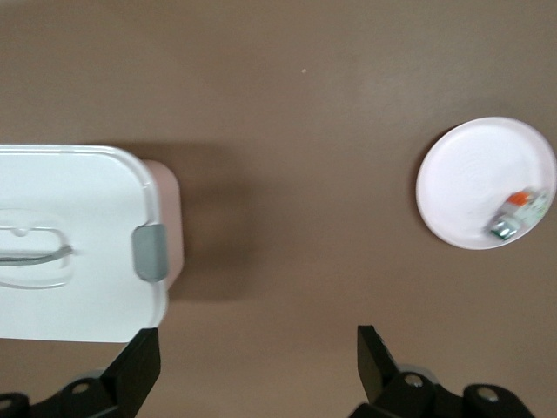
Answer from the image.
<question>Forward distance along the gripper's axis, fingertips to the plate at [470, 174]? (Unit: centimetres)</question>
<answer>32.4 cm</answer>
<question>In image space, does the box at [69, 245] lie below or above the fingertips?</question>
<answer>above</answer>
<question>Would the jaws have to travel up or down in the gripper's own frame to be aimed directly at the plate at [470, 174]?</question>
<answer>up</answer>
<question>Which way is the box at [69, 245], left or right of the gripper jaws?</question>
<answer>left</answer>
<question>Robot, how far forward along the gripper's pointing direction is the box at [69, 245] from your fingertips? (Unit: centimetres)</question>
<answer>22.5 cm</answer>
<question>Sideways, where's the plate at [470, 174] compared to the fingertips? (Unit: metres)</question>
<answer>0.287 m right</answer>
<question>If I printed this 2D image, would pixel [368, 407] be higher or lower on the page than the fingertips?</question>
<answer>lower</answer>
